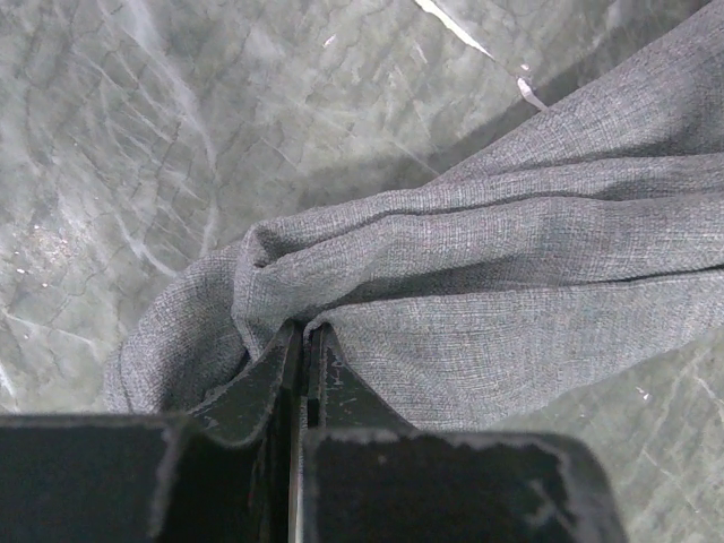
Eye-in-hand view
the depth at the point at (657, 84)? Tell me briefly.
Around 13.9 cm.

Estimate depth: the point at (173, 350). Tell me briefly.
It's roughly 13.3 cm from the lens.

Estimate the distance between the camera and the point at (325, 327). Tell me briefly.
I'd estimate 13.3 cm.

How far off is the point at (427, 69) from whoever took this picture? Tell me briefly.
That's 14.5 cm.

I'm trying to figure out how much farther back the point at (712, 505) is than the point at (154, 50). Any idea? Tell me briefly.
By about 6.8 cm.

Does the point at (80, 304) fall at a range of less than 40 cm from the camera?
yes

